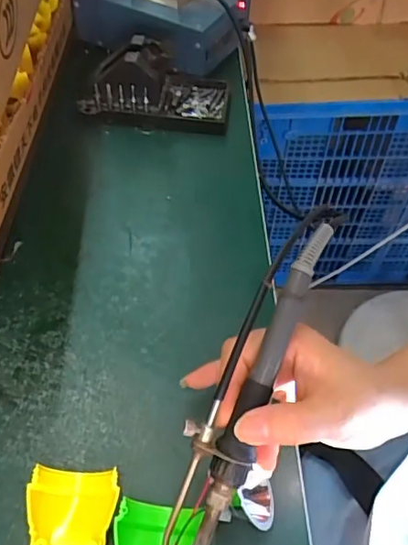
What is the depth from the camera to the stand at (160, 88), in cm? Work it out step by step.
Opposite edges: (91, 77), (230, 101)
Real span across the view: about 14.9 cm
Span in the image = sqrt((230 - 91)^2 + (101 - 77)^2) = 141 px
Focal length: about 510 px
Distance = focal length * real span / span in the image = 510 * 14.9 / 141 = 53.9 cm
